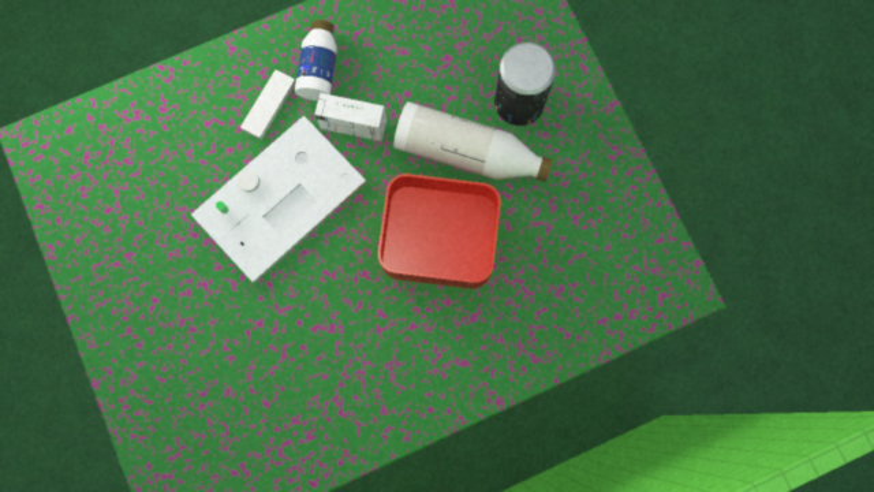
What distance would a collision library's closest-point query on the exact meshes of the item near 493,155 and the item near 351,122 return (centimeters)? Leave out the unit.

2.2

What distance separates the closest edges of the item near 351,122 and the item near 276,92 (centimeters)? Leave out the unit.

5.3

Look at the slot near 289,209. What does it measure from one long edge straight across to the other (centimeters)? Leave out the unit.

3.4

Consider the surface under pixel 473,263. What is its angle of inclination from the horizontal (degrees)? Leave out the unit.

0

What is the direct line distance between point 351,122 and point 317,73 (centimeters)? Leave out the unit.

8.4

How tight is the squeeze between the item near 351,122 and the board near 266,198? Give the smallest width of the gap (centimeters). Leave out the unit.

0.6

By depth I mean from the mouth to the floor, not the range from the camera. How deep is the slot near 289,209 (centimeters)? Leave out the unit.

0.8

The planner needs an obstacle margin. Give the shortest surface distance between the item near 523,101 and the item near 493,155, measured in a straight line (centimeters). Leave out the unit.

2.2

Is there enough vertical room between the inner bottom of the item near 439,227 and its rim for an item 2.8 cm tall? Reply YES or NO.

YES

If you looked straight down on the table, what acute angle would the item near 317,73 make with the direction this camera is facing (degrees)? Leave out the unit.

8

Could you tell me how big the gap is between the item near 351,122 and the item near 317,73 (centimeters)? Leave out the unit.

1.0

